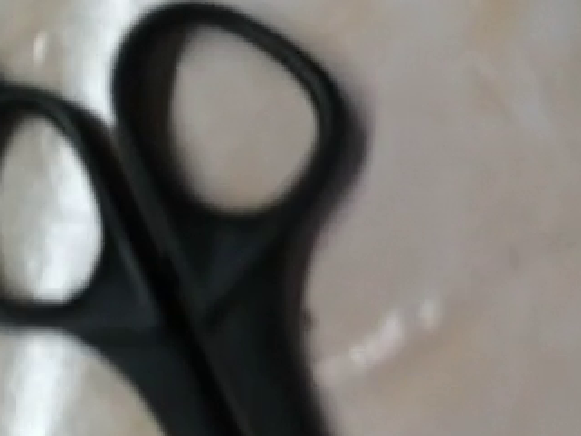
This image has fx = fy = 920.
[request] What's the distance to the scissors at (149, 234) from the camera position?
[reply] 0.115 m
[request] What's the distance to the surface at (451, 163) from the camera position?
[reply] 0.111 m
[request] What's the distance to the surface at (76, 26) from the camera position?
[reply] 0.119 m
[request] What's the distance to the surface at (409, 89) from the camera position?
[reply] 0.112 m
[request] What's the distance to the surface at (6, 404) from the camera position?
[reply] 0.119 m
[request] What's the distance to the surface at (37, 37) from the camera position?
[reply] 0.119 m
